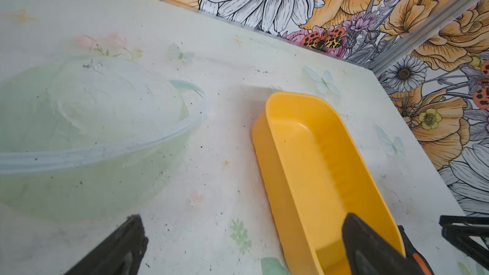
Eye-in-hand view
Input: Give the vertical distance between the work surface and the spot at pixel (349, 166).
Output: 0.039m
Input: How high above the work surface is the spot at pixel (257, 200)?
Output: 0.000m
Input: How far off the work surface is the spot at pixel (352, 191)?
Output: 0.024m
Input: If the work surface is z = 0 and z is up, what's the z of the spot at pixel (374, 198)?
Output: 0.054m
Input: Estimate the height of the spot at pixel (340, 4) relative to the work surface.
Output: 0.123m
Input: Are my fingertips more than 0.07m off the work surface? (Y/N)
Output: Y
